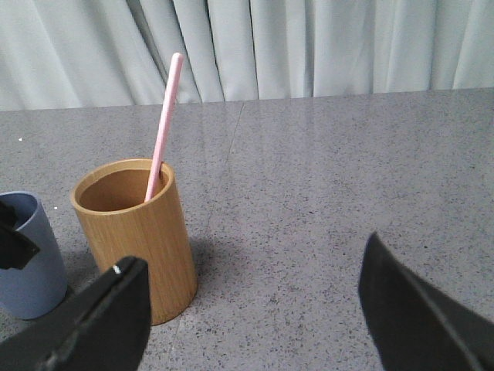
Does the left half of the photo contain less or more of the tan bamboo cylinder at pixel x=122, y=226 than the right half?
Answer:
More
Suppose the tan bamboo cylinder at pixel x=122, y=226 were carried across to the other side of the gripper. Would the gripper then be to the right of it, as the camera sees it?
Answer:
No
